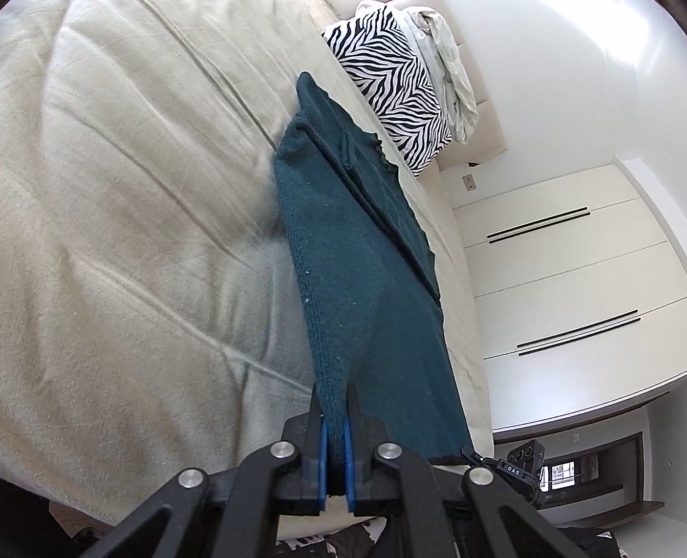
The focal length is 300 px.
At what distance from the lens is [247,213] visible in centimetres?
20.0

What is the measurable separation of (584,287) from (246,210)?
2.31 meters

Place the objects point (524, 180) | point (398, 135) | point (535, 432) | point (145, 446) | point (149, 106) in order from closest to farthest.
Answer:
point (145, 446) < point (149, 106) < point (398, 135) < point (535, 432) < point (524, 180)

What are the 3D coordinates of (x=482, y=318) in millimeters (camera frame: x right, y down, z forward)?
(1017, 269, 2007)

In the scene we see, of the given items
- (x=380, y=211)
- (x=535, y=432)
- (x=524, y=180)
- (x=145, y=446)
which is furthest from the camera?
(x=524, y=180)

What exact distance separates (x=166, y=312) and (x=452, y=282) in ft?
2.89

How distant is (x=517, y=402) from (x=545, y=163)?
204.1cm

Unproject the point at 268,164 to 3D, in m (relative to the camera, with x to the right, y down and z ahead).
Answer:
(-0.063, -0.100, 0.241)

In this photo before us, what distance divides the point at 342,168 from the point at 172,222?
0.27 m

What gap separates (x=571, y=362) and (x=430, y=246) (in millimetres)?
1562

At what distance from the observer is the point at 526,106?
1.74m

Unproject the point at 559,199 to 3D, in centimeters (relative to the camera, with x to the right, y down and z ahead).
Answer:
(189.9, -75.9, 208.2)

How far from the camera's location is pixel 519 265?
2038mm

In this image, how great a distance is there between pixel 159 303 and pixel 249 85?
238mm

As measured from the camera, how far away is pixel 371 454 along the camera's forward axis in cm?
7.4

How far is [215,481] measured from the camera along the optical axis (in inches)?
2.34

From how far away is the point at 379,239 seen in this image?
1.345 feet

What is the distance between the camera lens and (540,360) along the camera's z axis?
1.61 metres

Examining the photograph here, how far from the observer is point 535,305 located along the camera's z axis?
1.82 metres

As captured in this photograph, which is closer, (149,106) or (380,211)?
(149,106)

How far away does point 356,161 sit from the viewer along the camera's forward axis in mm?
405

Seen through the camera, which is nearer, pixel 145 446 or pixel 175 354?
pixel 145 446
